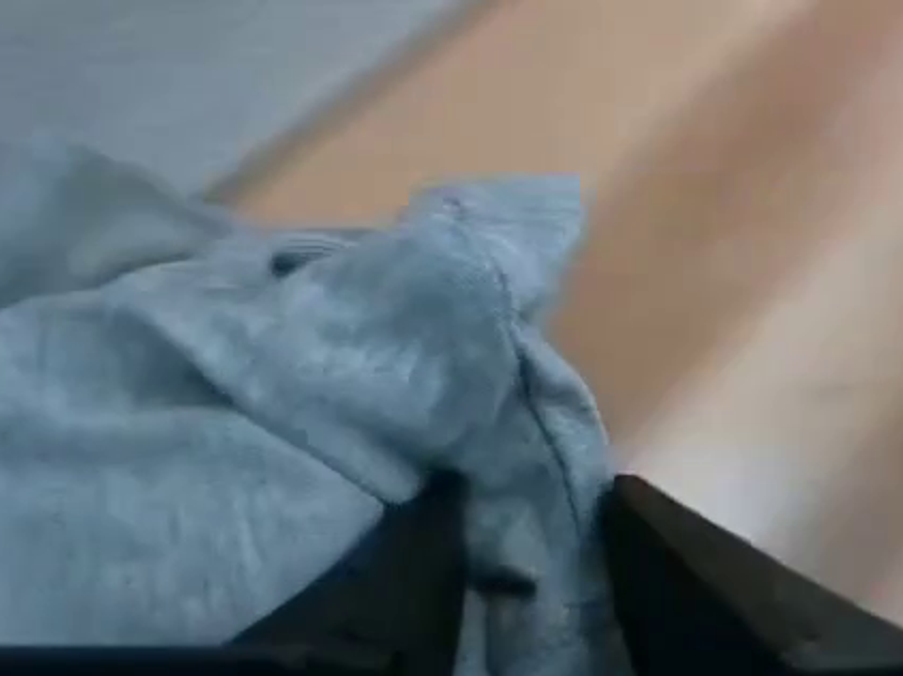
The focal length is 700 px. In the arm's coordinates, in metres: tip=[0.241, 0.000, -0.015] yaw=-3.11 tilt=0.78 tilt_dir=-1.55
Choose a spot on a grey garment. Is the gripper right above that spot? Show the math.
Grey garment: pixel (529, 463)
Spot straight below the gripper: (545, 512)
Error right in the picture ≈ -0.004 m
Error up in the picture ≈ 0.004 m
Picture right, in the arm's axes = (cos(yaw), sin(yaw)) = (cos(-3.11), sin(-3.11)) = (-1.000, -0.032)
Picture up, in the arm's axes = (-sin(yaw), cos(yaw)) = (0.032, -1.000)
Move = error right × picture right + error up × picture up = -0.004 × (-1.000, -0.032) + 0.004 × (0.032, -1.000) = (0.004, -0.004) m
Target = tip + move = (0.241, 0.000) + (0.004, -0.004) = (0.245, -0.004) m
Distance to move = √(0.004² + (-0.004)²) = 0.006 m
Lined up (within 0.02 m)? 0.006 < 0.02, so yes
